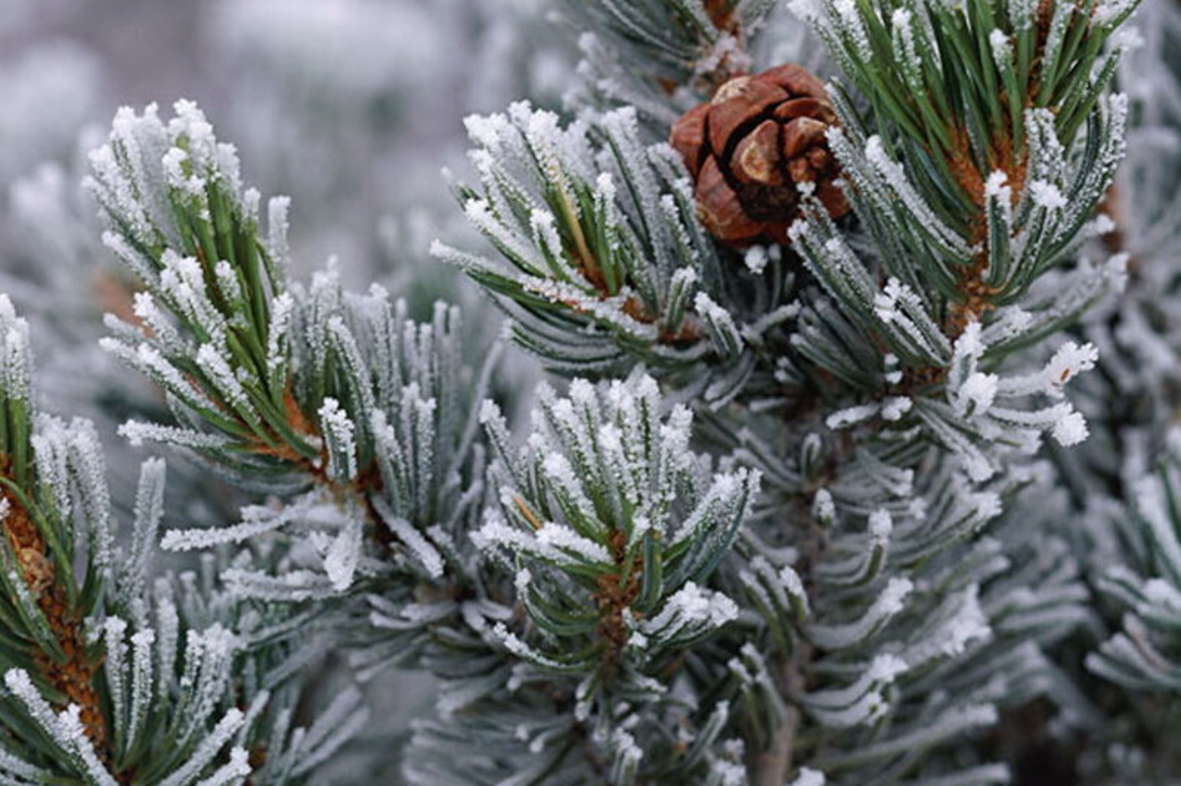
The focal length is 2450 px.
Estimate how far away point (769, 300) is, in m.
0.467
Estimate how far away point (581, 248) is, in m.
0.441
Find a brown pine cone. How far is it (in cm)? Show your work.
Pixel: (760, 155)
Opposite edges: (727, 243), (792, 65)
Size in pixels = √((792 − 727)² + (243 − 65)²) = 189 px
True size ≈ 3.5 cm
Distance from the camera = focal length × true size ÷ size in pixels = 2450 × 3.5 ÷ 189 = 45.4 cm
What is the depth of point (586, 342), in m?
0.459
